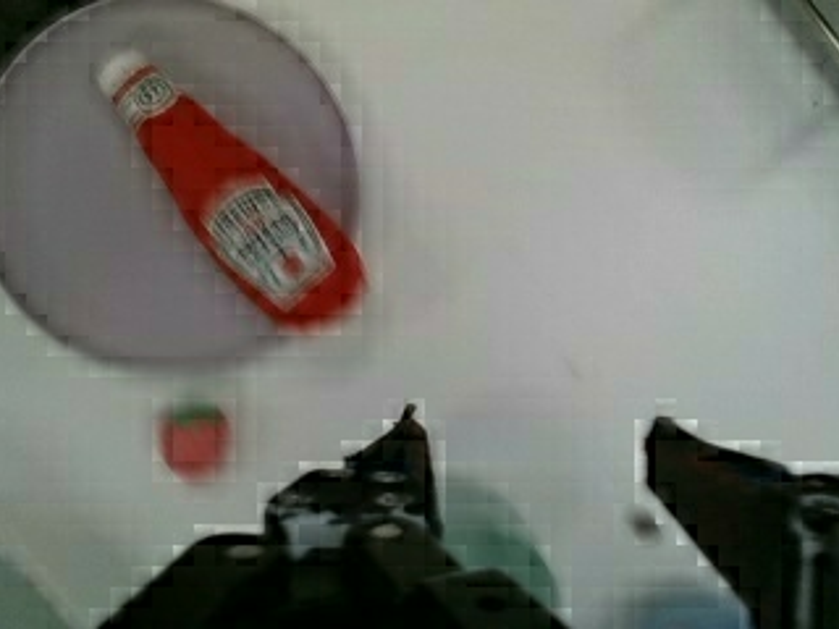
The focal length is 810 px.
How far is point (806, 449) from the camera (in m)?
0.53
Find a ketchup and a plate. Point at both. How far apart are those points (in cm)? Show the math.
Ketchup: pixel (237, 229), depth ≈ 47.8 cm
Plate: pixel (79, 237), depth ≈ 50.4 cm
Difference across the image ≈ 10.2 cm
Depth difference = 50.4 - 47.8 = 2.6 cm
Distance = √(difference across the image² + depth difference²) = √(10.2² + 2.6²) = 10.5 cm
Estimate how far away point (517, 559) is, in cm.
52.2
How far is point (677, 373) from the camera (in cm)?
53.0
